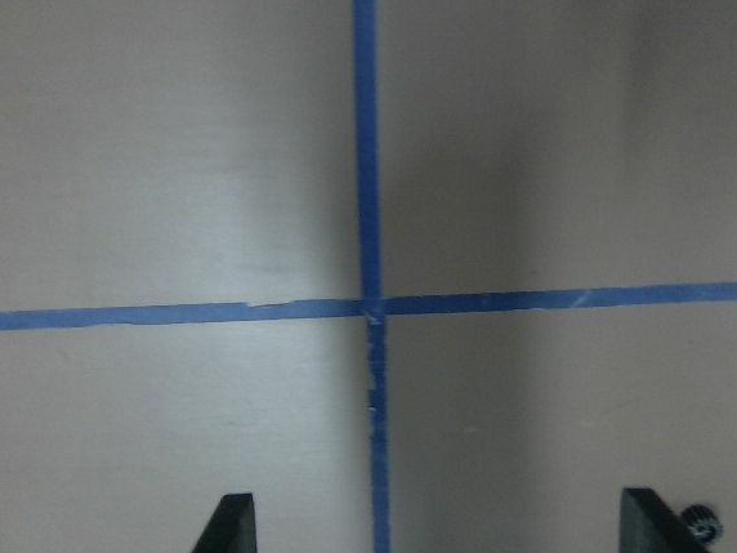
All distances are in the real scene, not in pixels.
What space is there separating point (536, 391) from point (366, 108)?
0.172 metres

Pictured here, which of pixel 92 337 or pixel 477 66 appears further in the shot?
pixel 92 337

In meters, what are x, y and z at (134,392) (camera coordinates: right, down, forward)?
(-0.126, 0.063, 0.325)

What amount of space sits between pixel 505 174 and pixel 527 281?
0.183ft

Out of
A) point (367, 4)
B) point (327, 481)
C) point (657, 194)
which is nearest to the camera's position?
point (367, 4)

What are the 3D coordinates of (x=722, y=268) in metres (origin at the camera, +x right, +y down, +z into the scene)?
(0.179, -0.004, 0.297)

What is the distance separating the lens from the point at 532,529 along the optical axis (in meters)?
0.347

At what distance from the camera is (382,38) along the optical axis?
270 millimetres

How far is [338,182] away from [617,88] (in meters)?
0.137

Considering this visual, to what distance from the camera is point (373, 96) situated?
0.909ft

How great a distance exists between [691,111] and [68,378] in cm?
34.0

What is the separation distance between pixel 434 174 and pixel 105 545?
0.289m

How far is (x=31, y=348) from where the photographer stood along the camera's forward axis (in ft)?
1.045

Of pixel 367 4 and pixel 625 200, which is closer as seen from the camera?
pixel 367 4

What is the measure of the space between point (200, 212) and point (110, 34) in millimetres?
87

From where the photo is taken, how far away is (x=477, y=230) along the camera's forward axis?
29.4cm

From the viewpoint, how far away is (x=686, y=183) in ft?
0.934

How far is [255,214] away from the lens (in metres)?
0.295

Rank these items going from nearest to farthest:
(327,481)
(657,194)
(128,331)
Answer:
(657,194)
(128,331)
(327,481)

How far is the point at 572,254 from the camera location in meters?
0.297

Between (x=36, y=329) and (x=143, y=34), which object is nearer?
(x=143, y=34)

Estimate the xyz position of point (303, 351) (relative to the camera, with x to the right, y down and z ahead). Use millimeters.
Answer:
(-34, 40, 316)

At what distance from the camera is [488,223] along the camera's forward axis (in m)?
0.293
